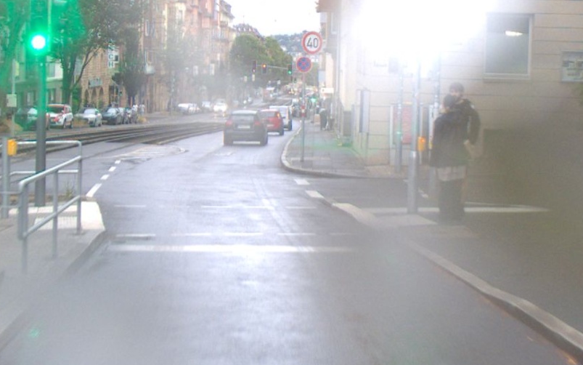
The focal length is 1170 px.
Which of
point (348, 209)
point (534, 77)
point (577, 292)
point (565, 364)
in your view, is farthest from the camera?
point (534, 77)

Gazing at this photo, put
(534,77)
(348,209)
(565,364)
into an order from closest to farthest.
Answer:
(565,364), (348,209), (534,77)

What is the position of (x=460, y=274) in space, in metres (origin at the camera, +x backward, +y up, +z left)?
(-11.22, -0.83, -1.61)

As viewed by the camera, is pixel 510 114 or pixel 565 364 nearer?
pixel 565 364

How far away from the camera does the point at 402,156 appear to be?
2752cm

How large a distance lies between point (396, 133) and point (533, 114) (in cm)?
352

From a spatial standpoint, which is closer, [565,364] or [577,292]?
[565,364]

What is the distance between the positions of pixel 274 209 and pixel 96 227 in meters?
4.44

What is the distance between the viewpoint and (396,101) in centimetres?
2881

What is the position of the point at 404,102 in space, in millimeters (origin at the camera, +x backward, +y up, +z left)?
(-28600, 1876, -2753)

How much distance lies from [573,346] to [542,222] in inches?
304

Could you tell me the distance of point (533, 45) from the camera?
2910 cm

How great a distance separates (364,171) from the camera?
27156 mm

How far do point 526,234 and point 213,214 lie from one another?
193 inches

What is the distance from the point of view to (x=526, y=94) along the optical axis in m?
29.0

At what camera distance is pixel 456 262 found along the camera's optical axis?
11.9 meters

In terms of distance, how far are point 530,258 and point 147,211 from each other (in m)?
6.99

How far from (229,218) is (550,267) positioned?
6.22 meters

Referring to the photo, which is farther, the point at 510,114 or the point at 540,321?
the point at 510,114

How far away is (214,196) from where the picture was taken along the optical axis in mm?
20215

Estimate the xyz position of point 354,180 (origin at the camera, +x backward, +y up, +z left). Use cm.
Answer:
(-2498, 5, -135)

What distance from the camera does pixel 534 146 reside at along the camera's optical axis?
29.2m

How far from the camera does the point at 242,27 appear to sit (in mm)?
30756
